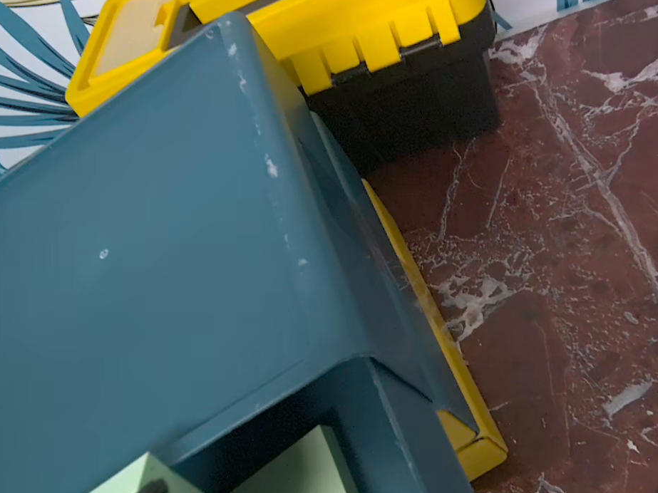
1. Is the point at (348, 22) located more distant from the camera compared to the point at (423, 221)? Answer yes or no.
No
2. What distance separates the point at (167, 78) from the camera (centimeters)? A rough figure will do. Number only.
27
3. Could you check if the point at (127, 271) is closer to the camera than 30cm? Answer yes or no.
Yes
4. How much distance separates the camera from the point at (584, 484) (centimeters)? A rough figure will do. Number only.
28
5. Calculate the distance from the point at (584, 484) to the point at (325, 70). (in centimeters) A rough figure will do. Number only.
31
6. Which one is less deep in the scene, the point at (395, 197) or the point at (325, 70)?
point at (325, 70)
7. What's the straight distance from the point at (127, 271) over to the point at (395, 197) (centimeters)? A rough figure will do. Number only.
28
